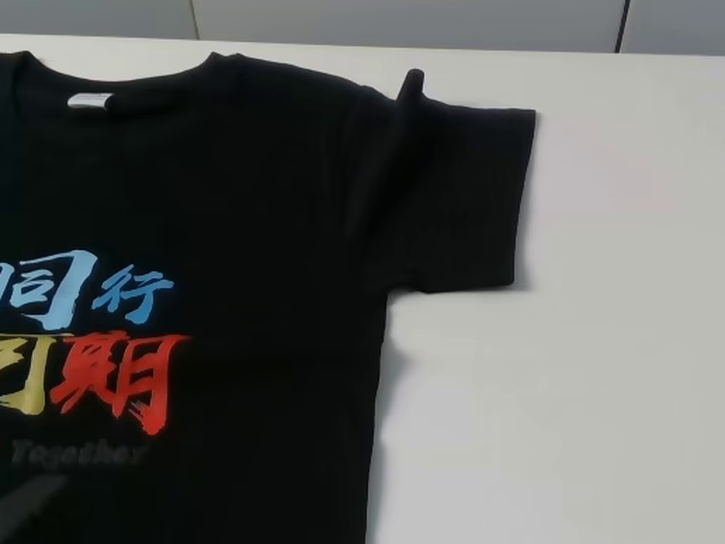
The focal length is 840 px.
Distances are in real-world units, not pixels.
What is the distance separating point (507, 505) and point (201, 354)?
0.577 feet

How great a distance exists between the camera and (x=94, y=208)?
0.534m

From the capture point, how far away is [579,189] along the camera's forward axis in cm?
53.1

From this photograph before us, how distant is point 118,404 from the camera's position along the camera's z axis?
431mm

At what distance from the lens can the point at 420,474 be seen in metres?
0.400

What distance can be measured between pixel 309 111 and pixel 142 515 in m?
0.299

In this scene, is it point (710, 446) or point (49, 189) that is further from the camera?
point (49, 189)

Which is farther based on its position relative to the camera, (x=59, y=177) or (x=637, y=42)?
(x=637, y=42)

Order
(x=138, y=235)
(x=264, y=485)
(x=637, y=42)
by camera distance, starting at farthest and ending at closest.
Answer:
(x=637, y=42) → (x=138, y=235) → (x=264, y=485)

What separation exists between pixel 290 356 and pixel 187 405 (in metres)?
0.058

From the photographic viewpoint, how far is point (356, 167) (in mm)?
540

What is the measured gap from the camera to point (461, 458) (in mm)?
405

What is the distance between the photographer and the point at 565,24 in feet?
2.404

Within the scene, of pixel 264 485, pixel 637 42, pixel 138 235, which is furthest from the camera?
pixel 637 42

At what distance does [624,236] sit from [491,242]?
0.080 meters

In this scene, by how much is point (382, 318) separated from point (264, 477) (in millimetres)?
112

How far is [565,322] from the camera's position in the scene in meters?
0.458

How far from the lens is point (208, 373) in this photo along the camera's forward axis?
44.2 cm

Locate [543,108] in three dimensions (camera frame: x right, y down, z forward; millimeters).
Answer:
(125, -112, 586)

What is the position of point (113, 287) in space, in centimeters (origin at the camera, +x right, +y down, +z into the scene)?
(-14.2, 0.9, 48.6)

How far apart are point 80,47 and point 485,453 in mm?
461

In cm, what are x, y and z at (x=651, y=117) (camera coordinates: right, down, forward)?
(19.5, -10.4, 57.5)
